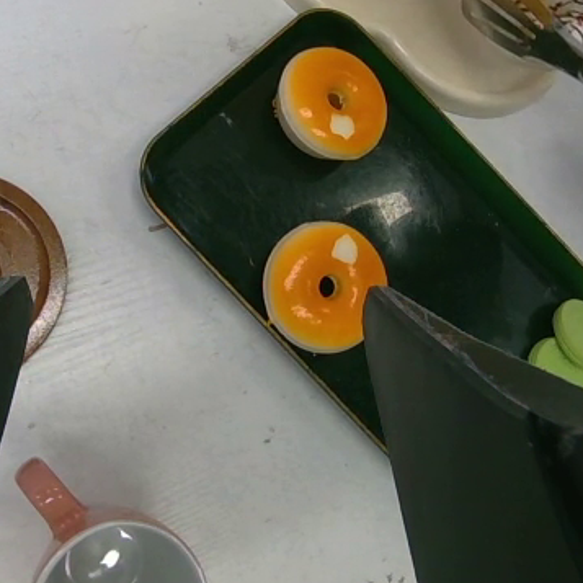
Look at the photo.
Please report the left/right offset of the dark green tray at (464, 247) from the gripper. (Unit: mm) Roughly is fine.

Estimate: 161 mm to the right.

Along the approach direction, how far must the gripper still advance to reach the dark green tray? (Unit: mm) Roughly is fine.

About 167 mm along the axis.

